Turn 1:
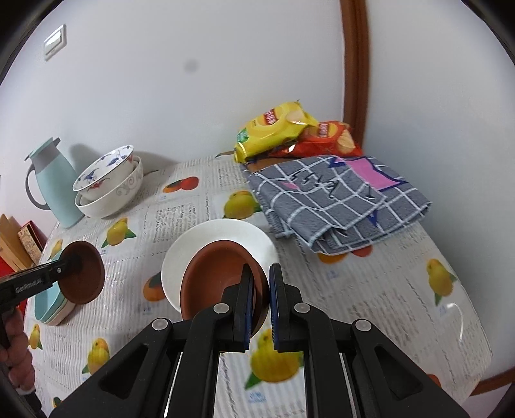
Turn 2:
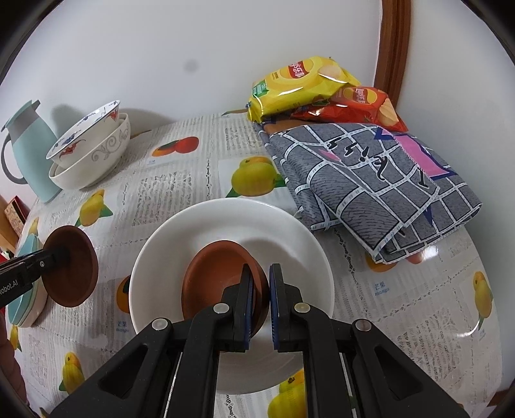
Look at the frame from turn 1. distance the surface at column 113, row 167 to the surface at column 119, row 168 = 14.9 cm.
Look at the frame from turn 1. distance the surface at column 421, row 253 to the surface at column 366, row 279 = 11.0 cm.
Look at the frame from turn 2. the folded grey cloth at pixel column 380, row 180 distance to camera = 18.7 cm.
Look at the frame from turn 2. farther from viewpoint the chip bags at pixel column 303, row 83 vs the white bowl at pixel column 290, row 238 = The chip bags.
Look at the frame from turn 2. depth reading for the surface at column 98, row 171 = 23.1 cm.
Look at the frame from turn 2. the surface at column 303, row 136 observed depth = 21.2 cm.
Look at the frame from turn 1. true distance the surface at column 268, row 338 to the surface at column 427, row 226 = 43.9 cm.
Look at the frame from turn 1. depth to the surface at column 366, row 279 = 21.8 cm.
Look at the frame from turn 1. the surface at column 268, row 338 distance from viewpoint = 18.5 cm.
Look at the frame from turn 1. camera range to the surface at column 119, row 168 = 31.1 cm.
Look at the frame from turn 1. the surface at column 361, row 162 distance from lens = 32.7 cm.
